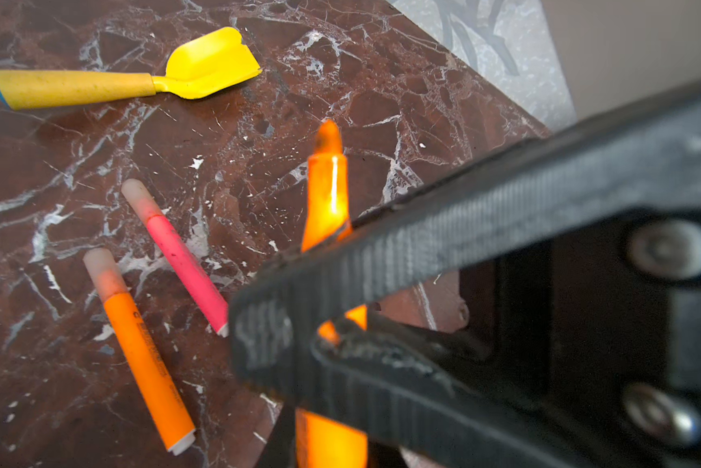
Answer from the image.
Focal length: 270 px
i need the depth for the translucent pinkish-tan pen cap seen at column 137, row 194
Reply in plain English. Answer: Estimated at 20.8 cm.
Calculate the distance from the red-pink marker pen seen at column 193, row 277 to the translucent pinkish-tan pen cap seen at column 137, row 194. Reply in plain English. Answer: About 7.7 cm apart.
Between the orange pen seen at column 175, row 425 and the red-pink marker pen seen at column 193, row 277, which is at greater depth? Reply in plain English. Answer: The red-pink marker pen is deeper.
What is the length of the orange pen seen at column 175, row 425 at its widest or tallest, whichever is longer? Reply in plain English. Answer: Looks like 13.4 cm.
